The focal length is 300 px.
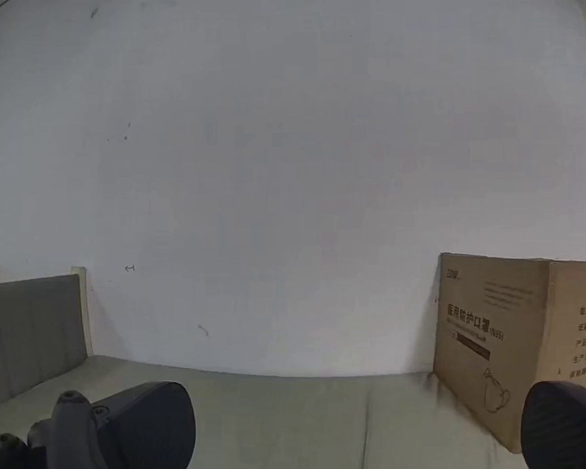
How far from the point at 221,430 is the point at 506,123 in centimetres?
160.5

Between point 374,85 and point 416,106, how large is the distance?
0.199m

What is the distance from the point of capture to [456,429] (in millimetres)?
609

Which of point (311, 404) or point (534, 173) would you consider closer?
point (311, 404)

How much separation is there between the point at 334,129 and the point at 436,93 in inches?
19.18

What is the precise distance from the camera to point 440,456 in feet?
1.676

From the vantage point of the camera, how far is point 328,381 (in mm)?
1019

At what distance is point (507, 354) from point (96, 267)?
1.531 meters

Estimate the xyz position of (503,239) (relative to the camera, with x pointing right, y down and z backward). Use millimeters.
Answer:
(898, 14, -1045)

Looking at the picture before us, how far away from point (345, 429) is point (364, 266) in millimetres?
593

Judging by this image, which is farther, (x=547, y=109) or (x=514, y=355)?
(x=547, y=109)

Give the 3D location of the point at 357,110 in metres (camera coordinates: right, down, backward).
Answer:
(0.242, -0.501, -1.102)

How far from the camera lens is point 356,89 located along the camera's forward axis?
1.104 metres

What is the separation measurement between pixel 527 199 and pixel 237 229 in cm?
126.3

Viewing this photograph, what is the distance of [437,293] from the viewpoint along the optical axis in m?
1.065

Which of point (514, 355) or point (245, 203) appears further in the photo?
point (245, 203)

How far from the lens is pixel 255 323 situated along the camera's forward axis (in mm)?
1096

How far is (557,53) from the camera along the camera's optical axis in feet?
3.283

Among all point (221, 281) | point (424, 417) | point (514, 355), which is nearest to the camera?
point (514, 355)

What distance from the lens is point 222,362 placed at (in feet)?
3.587

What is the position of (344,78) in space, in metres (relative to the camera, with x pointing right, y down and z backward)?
(0.188, -0.646, -1.109)

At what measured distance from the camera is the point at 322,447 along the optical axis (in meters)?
0.604

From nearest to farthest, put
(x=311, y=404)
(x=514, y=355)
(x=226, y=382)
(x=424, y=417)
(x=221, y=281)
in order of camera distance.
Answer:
1. (x=514, y=355)
2. (x=424, y=417)
3. (x=311, y=404)
4. (x=226, y=382)
5. (x=221, y=281)
